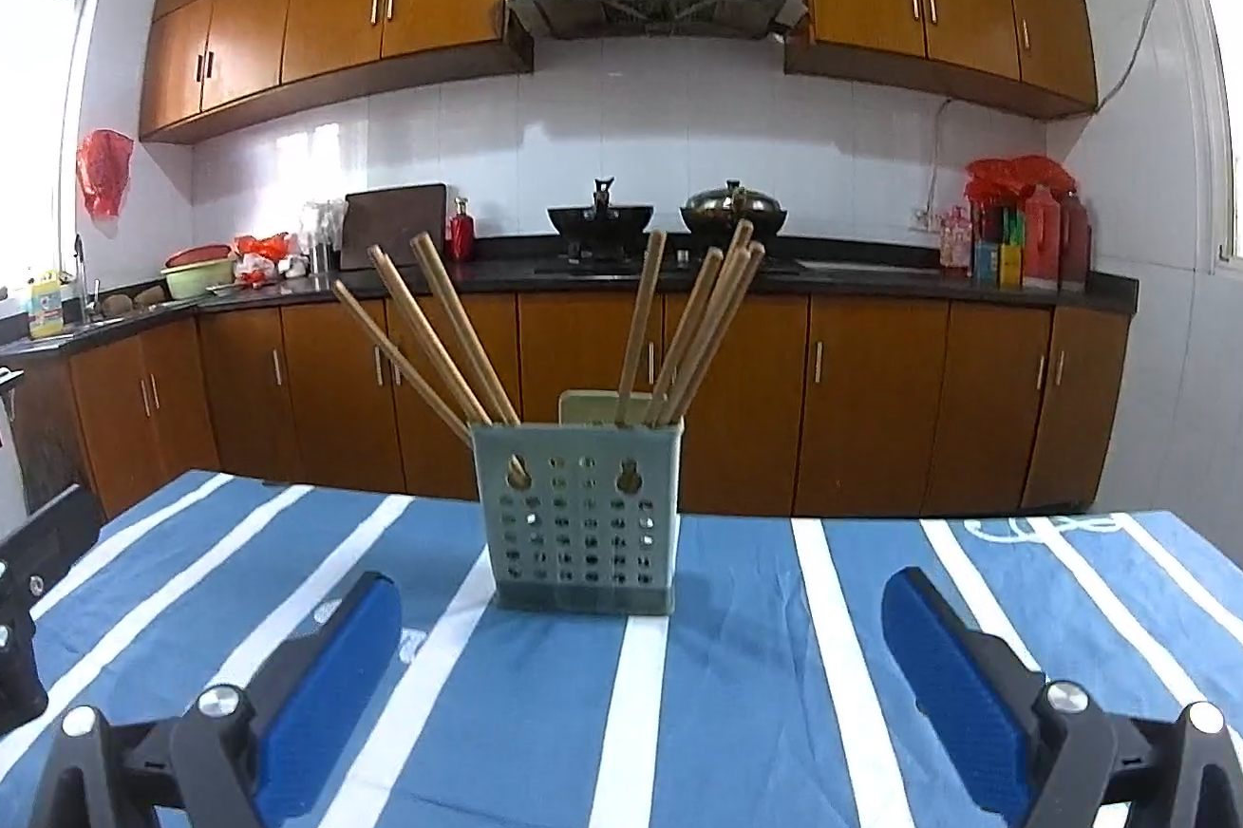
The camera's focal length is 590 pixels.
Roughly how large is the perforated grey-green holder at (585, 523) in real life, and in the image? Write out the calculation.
Physical span ≈ 15.8 cm
Edges: (568, 611), (578, 390)
Span in pixels = √((578 - 568)² + (611 - 390)²) = 221 px
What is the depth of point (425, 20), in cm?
141.0
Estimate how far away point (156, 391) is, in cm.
132.7
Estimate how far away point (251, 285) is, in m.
1.785
